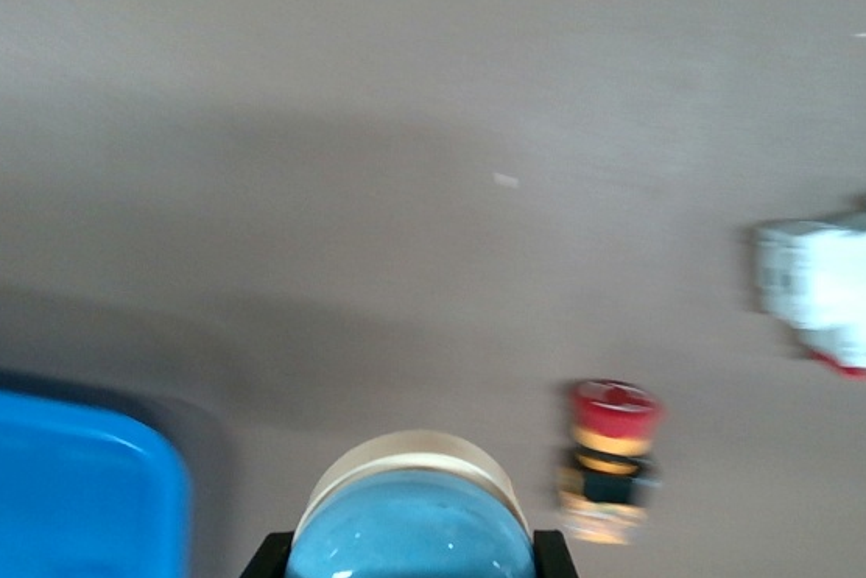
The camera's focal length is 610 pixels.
Operator: Suppose the image is a map with north at the top. Is the white block located at column 855, row 292 north of the red push-button located at column 614, row 460?
Robot: Yes
Operator: A tight bounding box around the red push-button located at column 614, row 460 must grow to also include the white block located at column 855, row 292. Which side edge has to be pushed outward, the right or left one?
Robot: Right
Operator: Would denying that the white block located at column 855, row 292 is to the right of the red push-button located at column 614, row 460 be a mistake?
Robot: Yes
